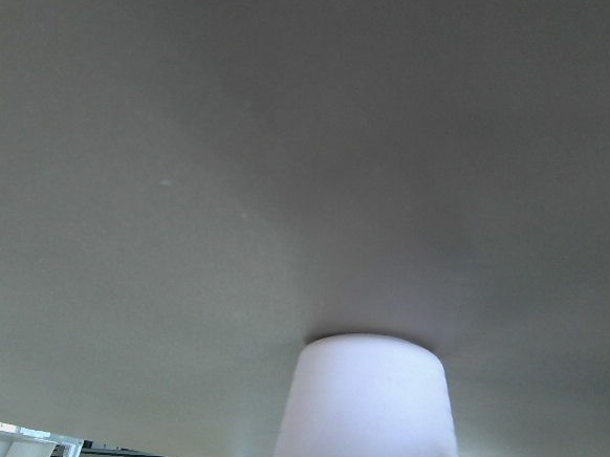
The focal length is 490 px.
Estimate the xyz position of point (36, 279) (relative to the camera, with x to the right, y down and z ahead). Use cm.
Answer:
(-9.7, 1.8, 17.7)

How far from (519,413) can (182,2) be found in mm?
276

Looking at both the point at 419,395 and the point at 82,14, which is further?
the point at 419,395

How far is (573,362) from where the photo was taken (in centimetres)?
18.7

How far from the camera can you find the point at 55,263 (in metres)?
0.162

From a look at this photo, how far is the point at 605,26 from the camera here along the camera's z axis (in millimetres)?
66

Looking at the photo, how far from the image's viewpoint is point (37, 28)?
79 millimetres

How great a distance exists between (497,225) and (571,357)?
0.338 feet

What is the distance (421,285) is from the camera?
0.471ft

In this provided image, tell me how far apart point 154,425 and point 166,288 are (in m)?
0.398

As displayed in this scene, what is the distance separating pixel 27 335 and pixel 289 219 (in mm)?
197

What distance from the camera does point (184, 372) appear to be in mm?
279

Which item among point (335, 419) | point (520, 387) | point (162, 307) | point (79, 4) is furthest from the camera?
point (520, 387)

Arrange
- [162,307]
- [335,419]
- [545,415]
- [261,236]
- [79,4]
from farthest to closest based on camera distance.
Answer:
[545,415], [162,307], [335,419], [261,236], [79,4]

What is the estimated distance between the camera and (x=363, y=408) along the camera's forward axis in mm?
163

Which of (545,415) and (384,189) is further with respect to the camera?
(545,415)

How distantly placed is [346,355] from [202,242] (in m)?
0.073

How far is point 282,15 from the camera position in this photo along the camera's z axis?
2.80 inches

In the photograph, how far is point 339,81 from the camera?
8.1cm

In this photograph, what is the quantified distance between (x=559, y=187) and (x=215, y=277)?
0.335 ft

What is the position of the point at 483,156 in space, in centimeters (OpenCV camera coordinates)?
(3.4, -1.4, 9.2)

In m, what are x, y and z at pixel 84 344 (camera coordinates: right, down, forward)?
(-0.113, 0.059, 0.251)
